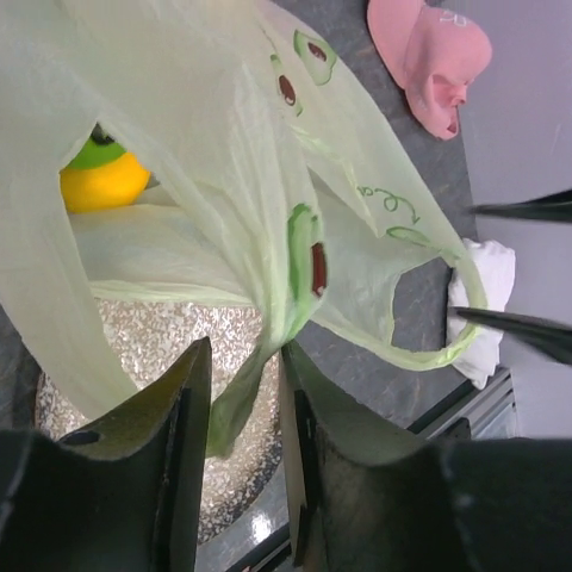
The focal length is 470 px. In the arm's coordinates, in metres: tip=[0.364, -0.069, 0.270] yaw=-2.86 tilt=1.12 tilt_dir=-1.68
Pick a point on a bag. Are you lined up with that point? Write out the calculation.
Bag: pixel (346, 215)
Going straight down, the gripper lands at: (33, 339)
Error right in the picture ≈ 0.195 m
Error up in the picture ≈ 0.098 m
Picture right, in the arm's axes = (cos(yaw), sin(yaw)) = (cos(-2.86), sin(-2.86)) = (-0.961, -0.278)
Picture up, in the arm's axes = (-sin(yaw), cos(yaw)) = (0.278, -0.961)
Move = error right × picture right + error up × picture up = 0.195 × (-0.961, -0.278) + 0.098 × (0.278, -0.961) = (-0.160, -0.148) m
New position = tip + move = (0.364, -0.069) + (-0.160, -0.148) = (0.204, -0.217) m
Distance to move = √((-0.160)² + (-0.148)²) = 0.218 m
Lined up (within 0.02 m)? 0.218 ≥ 0.02, so no
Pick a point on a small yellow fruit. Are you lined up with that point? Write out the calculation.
Small yellow fruit: pixel (111, 185)
Going straight down, the gripper lands at: (33, 339)
Error right in the picture ≈ 0.036 m
Error up in the picture ≈ 0.113 m
Picture right, in the arm's axes = (cos(yaw), sin(yaw)) = (cos(-2.86), sin(-2.86)) = (-0.961, -0.278)
Picture up, in the arm's axes = (-sin(yaw), cos(yaw)) = (0.278, -0.961)
Move = error right × picture right + error up × picture up = 0.036 × (-0.961, -0.278) + 0.113 × (0.278, -0.961) = (-0.003, -0.119) m
New position = tip + move = (0.364, -0.069) + (-0.003, -0.119) = (0.361, -0.188) m
Distance to move = √((-0.003)² + (-0.119)²) = 0.119 m
Lined up (within 0.02 m)? 0.119 ≥ 0.02, so no
